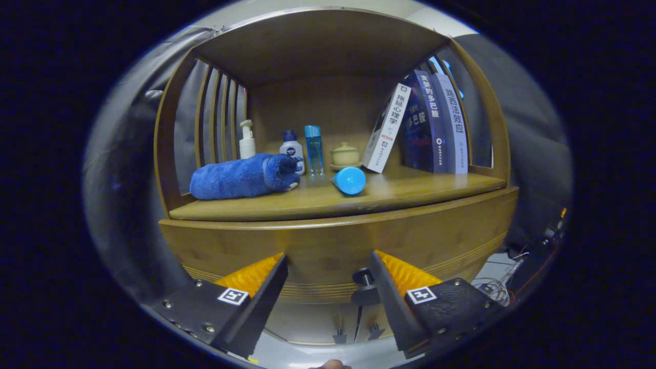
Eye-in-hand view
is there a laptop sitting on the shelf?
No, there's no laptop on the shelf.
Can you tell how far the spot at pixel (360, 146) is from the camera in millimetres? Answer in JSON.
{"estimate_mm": 486}
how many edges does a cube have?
A cube has 12 edges.
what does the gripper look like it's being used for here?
It seems to be reaching toward the knob on the front of the wooden cabinet, maybe to pull a drawer.
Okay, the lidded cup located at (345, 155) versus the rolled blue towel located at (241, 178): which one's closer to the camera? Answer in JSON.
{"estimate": "rolled blue towel"}
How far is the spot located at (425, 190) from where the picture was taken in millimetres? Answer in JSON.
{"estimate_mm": 168}
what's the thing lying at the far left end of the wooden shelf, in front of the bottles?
It's a blue towel that's been rolled up.
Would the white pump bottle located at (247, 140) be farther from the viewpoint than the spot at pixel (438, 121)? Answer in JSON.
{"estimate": true}
